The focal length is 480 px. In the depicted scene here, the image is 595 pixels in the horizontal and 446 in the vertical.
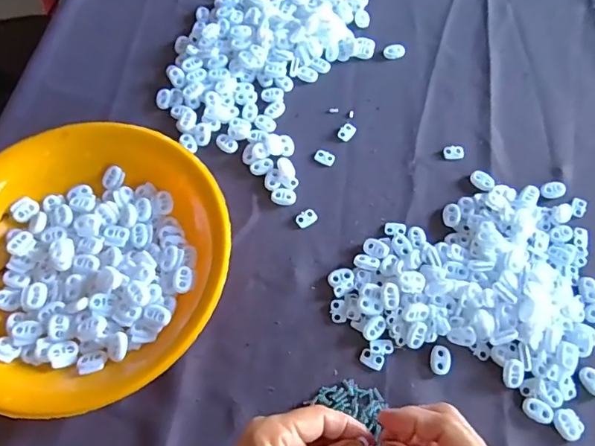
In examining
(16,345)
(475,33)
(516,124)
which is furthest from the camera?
(475,33)

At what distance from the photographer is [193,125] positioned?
0.479m

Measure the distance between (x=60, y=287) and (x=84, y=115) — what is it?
7.40 inches

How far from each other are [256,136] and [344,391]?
0.820ft

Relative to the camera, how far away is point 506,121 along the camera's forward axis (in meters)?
0.484

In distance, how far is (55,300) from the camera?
0.398 metres

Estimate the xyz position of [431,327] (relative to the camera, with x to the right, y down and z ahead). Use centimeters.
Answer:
(10.8, 8.5, 38.9)

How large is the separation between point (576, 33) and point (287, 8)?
12.86 inches

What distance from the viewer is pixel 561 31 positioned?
53.8cm

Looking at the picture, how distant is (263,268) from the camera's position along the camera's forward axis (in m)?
0.419

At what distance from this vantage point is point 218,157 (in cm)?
46.9

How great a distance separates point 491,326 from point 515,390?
53 mm

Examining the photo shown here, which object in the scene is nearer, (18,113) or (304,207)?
(304,207)

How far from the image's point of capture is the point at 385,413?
29.1 cm

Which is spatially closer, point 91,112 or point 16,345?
point 16,345

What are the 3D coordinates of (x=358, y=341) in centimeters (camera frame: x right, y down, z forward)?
(5.0, 9.6, 39.3)

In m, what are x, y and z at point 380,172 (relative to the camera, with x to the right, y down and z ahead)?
(0.079, -0.049, 0.461)

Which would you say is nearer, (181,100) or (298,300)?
(298,300)

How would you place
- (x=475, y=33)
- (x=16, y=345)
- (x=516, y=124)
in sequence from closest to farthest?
(x=16, y=345), (x=516, y=124), (x=475, y=33)

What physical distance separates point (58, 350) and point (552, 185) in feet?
1.480

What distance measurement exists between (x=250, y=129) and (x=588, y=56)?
38.1cm

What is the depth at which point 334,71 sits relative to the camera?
1.678 feet

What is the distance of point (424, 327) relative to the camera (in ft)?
1.267
